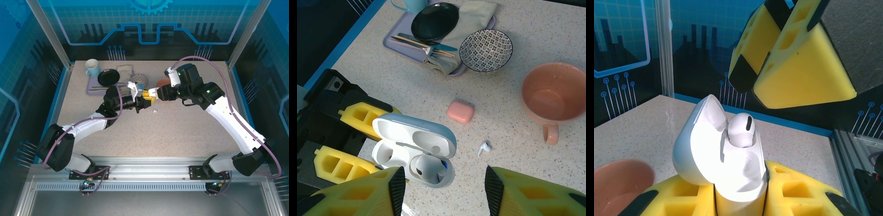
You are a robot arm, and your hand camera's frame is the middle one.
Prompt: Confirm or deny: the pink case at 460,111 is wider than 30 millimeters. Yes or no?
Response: yes

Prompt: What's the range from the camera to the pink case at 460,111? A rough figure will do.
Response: approximately 404 millimeters

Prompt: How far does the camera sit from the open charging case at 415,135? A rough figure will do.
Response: approximately 111 millimeters

